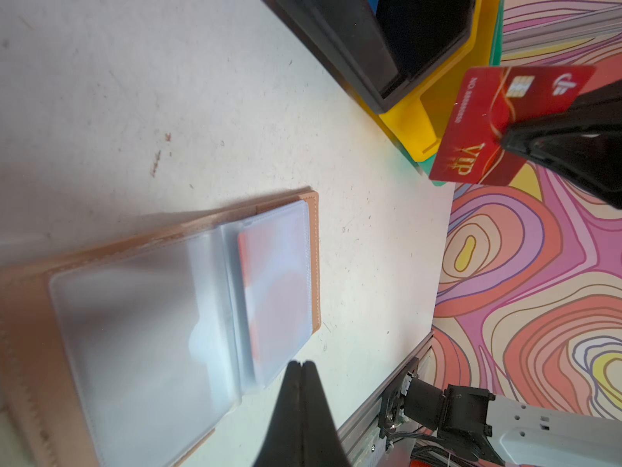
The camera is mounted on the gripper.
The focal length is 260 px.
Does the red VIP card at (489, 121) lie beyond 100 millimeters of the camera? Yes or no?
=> Yes.
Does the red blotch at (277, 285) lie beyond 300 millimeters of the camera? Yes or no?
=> No.
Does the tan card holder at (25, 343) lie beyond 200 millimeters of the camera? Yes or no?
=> No.
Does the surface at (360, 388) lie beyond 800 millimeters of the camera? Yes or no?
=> No.
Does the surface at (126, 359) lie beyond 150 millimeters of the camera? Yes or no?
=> No.
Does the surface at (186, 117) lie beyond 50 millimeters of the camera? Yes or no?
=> Yes.
